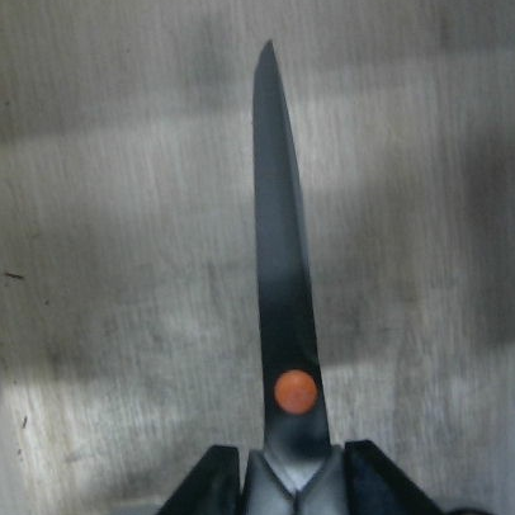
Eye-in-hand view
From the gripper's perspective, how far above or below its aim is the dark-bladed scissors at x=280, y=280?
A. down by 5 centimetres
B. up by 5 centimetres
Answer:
B
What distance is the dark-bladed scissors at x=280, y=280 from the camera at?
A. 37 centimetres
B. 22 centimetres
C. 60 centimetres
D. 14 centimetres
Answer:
D
